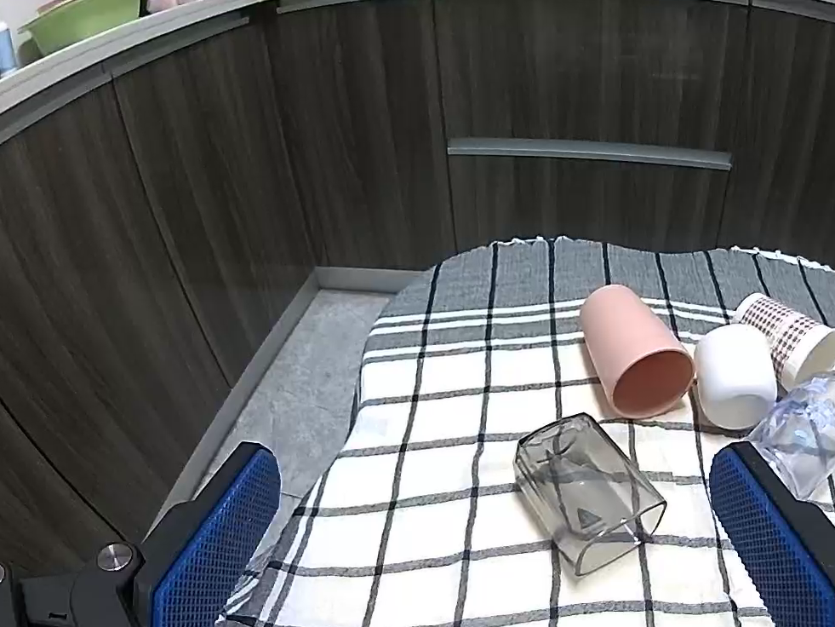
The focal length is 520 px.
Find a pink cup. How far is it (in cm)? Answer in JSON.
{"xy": [635, 356], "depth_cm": 37.5}
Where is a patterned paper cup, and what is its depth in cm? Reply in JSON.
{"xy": [805, 348], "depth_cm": 37.5}
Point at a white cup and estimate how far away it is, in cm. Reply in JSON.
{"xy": [734, 371], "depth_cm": 36.9}
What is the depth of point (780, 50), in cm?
80.8
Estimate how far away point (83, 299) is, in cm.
58.4
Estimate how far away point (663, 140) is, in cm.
97.6
